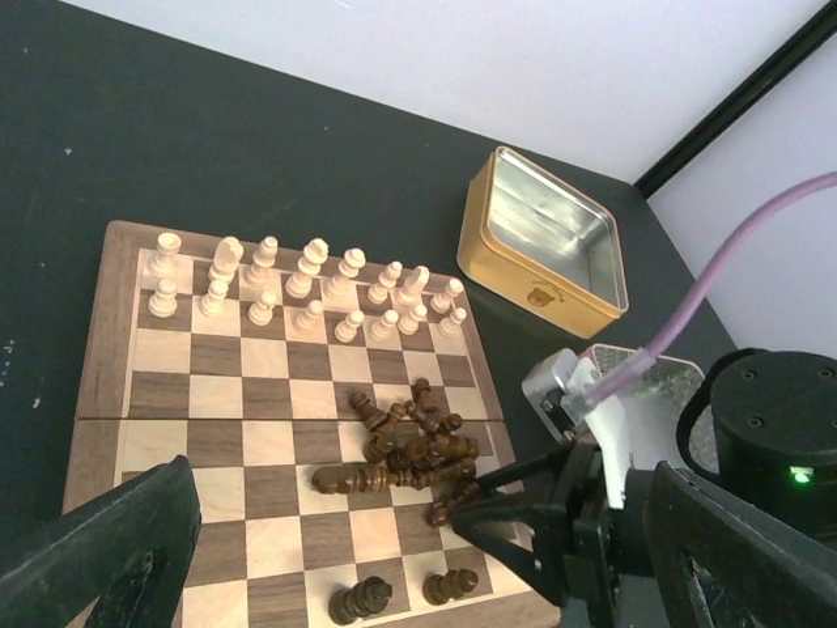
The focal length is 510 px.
the dark pawn located at (446, 588) left-right relation to gripper ... Right.
the board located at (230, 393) left-right relation to gripper ... Left.
forward gap from fingertips along the approach axis to the dark pawn located at (446, 588) ... 0.124m.
forward gripper travel left to the board ... 0.190m.
